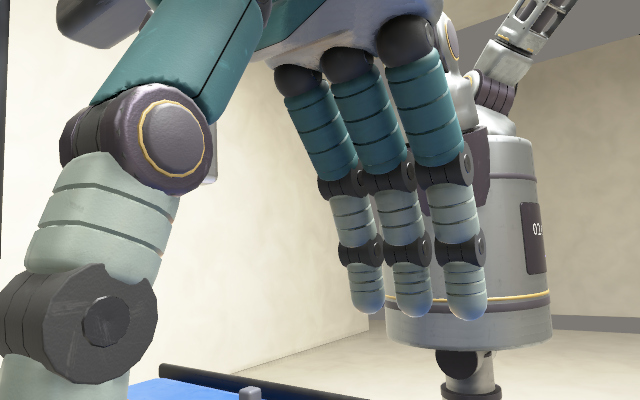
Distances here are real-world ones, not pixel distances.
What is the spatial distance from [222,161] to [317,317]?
2.017 metres

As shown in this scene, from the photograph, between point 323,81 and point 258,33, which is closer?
point 258,33

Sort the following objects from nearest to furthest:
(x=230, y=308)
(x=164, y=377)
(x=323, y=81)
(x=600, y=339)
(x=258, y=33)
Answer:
(x=258, y=33)
(x=323, y=81)
(x=164, y=377)
(x=230, y=308)
(x=600, y=339)

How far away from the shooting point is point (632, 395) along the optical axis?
279.6 cm

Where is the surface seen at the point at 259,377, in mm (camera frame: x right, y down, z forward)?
(-502, 1473, 3678)

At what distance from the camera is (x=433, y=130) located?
25.0 centimetres

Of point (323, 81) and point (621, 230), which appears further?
point (621, 230)

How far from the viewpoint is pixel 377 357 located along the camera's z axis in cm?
416.3

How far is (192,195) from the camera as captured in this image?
3.718 m

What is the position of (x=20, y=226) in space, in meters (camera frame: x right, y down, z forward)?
(-1.818, 0.161, 2.690)

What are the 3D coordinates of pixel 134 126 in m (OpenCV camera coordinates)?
(-0.052, -0.021, 0.124)

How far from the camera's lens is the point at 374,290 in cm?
32.0

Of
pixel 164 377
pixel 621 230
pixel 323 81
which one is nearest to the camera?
pixel 323 81

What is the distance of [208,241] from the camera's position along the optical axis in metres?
3.794

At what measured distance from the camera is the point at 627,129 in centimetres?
573.9

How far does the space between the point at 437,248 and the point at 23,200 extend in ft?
10.126

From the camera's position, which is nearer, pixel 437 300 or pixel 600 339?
pixel 437 300

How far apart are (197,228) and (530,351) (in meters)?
3.208

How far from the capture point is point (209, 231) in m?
3.815

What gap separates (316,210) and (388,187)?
4765mm

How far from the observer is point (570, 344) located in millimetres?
4283

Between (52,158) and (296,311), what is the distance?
267.4 centimetres

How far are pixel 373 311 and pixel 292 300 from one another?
14.258ft
